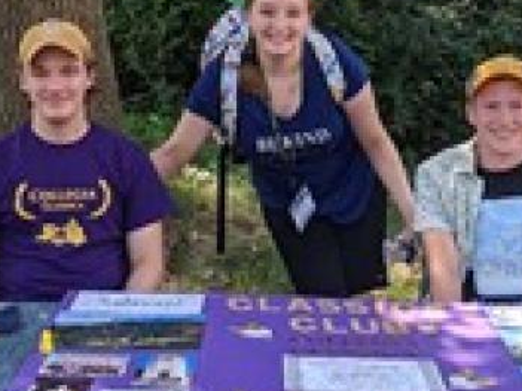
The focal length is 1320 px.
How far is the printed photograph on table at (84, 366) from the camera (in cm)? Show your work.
Opposite edges: (39, 365), (128, 367)
Real size: about 17.4 cm
Apparent size = sqrt((128 - 39)^2 + (367 - 365)^2) = 89 px
Depth = focal length * real size / apparent size = 1320 * 17.4 / 89 = 258.1 cm
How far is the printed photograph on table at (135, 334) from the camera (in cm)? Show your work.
Opposite edges: (51, 334), (202, 334)
Real size: about 31.7 cm
Apparent size = 202 - 51 = 151 px
Depth = focal length * real size / apparent size = 1320 * 31.7 / 151 = 277.1 cm
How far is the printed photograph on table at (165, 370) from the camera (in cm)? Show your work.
Opposite edges: (131, 364), (191, 375)
Real size: about 12.0 cm
Apparent size = sqrt((191 - 131)^2 + (375 - 364)^2) = 61 px
Depth = focal length * real size / apparent size = 1320 * 12.0 / 61 = 259.7 cm
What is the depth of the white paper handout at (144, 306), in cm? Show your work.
Opposite edges: (69, 303), (204, 306)
Real size: about 30.8 cm
Apparent size = sqrt((204 - 69)^2 + (306 - 303)^2) = 135 px
Depth = focal length * real size / apparent size = 1320 * 30.8 / 135 = 301.2 cm
